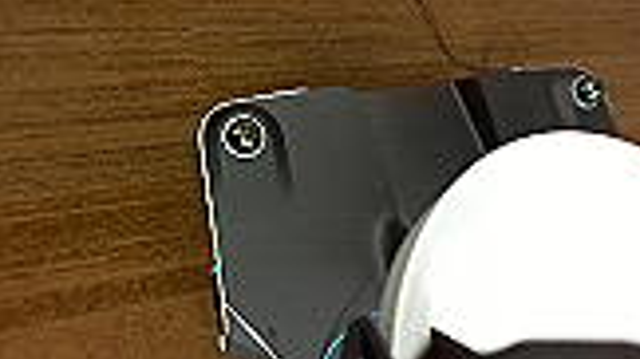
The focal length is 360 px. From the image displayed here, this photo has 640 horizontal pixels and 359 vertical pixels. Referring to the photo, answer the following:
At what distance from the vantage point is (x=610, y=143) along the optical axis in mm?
134

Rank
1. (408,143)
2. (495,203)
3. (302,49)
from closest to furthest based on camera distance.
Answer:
(495,203) < (408,143) < (302,49)

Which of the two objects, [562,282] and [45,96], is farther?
[45,96]

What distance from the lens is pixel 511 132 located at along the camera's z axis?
532mm

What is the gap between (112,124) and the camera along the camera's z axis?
0.594 metres

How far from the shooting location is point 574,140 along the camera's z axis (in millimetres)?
132

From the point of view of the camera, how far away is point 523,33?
744mm

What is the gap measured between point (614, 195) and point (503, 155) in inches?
2.04

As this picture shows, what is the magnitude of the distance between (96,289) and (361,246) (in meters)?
0.402

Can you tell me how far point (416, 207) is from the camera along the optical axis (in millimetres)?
501

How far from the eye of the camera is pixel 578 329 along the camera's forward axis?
134 millimetres

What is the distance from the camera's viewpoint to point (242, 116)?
453mm

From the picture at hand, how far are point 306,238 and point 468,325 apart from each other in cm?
31.2

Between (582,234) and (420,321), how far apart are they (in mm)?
76

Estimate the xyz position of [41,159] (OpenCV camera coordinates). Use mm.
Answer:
(-475, -34, 616)

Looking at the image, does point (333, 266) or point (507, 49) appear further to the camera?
point (507, 49)

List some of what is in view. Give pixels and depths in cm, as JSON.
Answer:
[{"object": "white bowl", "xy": [531, 254], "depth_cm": 13.8}]

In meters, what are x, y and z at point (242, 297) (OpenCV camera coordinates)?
(-0.087, 0.134, 0.408)
